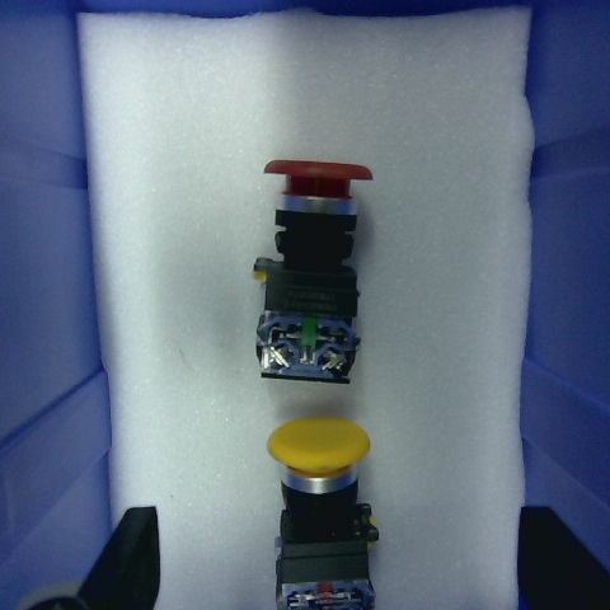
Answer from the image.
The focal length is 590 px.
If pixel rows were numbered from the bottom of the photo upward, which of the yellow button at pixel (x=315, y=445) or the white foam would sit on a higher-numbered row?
the white foam
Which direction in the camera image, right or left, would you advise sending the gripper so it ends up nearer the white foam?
left
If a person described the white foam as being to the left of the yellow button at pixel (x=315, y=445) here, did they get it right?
yes
